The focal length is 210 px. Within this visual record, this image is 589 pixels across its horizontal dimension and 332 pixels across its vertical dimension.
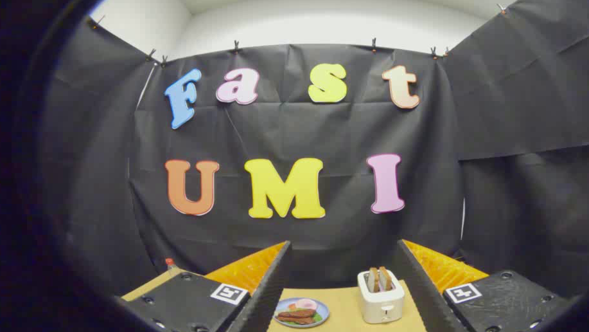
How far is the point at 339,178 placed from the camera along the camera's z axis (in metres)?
0.884

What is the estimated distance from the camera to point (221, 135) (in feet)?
3.110

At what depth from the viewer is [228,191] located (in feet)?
3.038

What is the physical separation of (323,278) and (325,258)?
0.134 metres

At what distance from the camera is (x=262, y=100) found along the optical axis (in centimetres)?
94.3

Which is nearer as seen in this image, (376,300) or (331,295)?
(376,300)

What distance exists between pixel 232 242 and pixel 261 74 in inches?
37.53

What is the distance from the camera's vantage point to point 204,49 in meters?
1.063

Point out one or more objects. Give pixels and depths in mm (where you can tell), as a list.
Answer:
- red cap (169,262)
- white toaster (381,298): 428 mm
- square black-and-white marker tag (228,293)
- blue-rimmed plate (301,312)

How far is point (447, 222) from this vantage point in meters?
0.762

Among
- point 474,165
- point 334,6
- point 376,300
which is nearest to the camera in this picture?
point 376,300

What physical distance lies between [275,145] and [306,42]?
698 mm

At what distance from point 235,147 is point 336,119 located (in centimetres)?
48.7

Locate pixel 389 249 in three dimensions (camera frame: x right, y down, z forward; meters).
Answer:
(0.424, 0.473, 0.838)

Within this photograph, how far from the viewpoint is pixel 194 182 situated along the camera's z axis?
3.094ft

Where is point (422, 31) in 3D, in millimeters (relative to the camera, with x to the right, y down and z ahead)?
(773, -1020, 874)

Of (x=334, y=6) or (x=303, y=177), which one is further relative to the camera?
(x=334, y=6)

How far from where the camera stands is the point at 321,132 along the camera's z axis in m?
0.902
